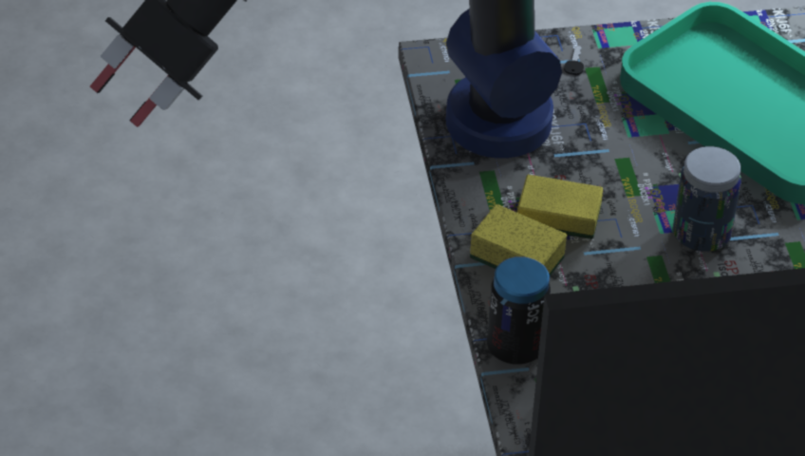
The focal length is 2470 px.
- Give the depth of the key at (574, 64) relative to the camera. (in feet) Tell me briefly.
- Around 10.2 feet.
- How far away from the viewer does the jar at (516, 310) sit (feet)? Tell me briefly.
- Close to 8.8 feet.
- how far between point (537, 80) and the key at (574, 64)
(in feet) Tell me briefly.
- approx 0.6 feet
- Depth of the sponge at (562, 204) from the viewer (feet)? Tell me briefly.
- 9.4 feet.
- Which is farther away in this picture, point (664, 244) or point (348, 266)? Tell me briefly.
- Probably point (348, 266).
- Estimate depth: point (687, 39). (in feet) Answer in a sentence.
- Its depth is about 10.3 feet.
- So how much further back is point (334, 162) than point (542, 187), then (feet)? Answer in a sentence.
- It's 3.4 feet farther away.
